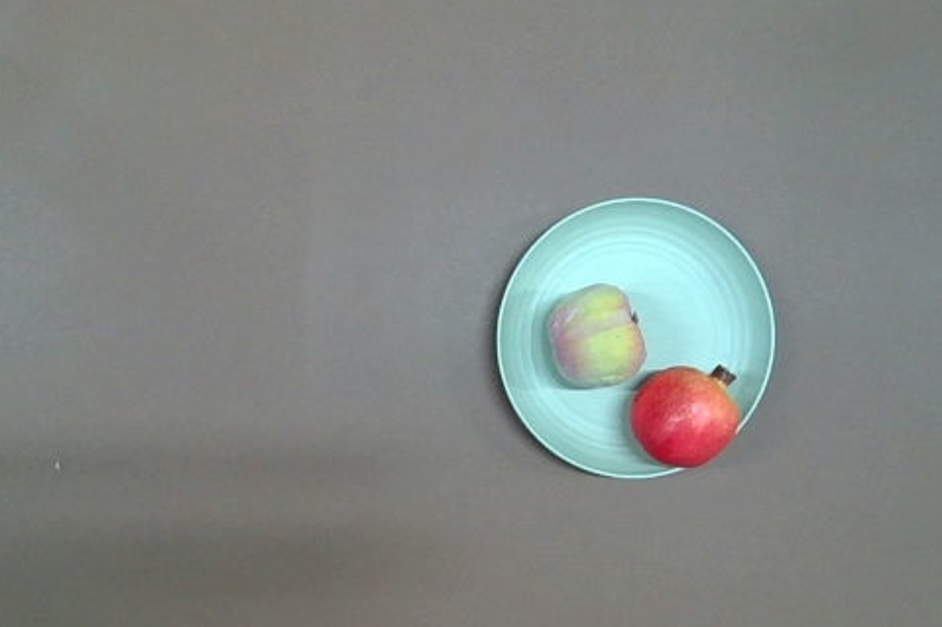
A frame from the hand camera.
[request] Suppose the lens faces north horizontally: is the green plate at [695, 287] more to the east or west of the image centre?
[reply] east
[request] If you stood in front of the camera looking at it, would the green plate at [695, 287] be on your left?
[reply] yes
